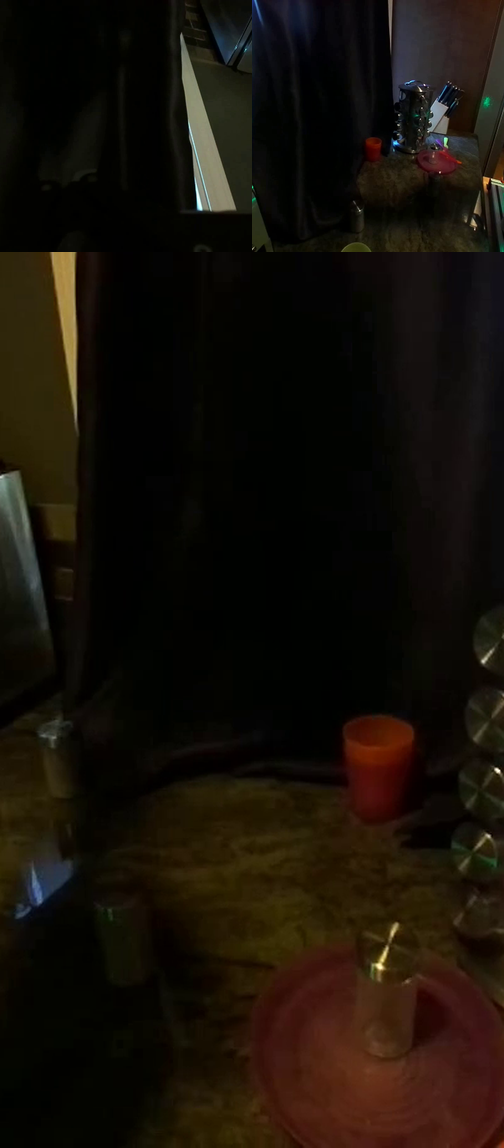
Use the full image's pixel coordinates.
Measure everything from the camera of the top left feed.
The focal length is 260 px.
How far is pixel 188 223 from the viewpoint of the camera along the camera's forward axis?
8.1cm

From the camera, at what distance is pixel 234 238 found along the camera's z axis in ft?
0.267

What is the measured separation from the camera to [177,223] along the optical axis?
7.9 cm

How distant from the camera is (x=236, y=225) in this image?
87 millimetres
